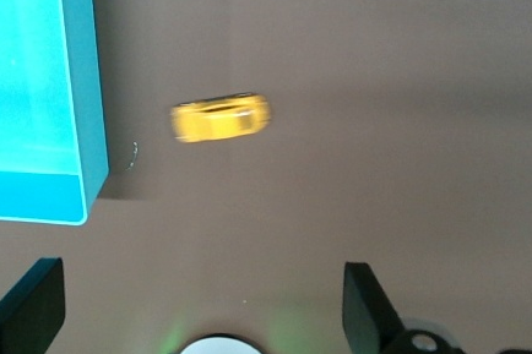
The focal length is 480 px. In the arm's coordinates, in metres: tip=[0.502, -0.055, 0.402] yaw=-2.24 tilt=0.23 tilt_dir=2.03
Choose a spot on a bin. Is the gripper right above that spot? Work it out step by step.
Bin: pixel (79, 60)
Going straight down, the gripper lands at: (261, 59)
Error right in the image ~ -0.191 m
Error up in the image ~ 0.011 m
Image right, in the arm's axes = (cos(yaw), sin(yaw)) = (cos(-2.24), sin(-2.24)) = (-0.620, -0.784)
Image up, in the arm's axes = (-sin(yaw), cos(yaw)) = (0.784, -0.620)
Move = error right * image right + error up * image up = -0.191 * (-0.620, -0.784) + 0.011 * (0.784, -0.620) = (0.127, 0.143) m
Target = tip + move = (0.502, -0.055) + (0.127, 0.143) = (0.629, 0.088) m
Length of the move = sqrt(0.127**2 + 0.143**2) = 0.191 m
Lined up (within 0.02 m)? 0.191 >= 0.02, so no
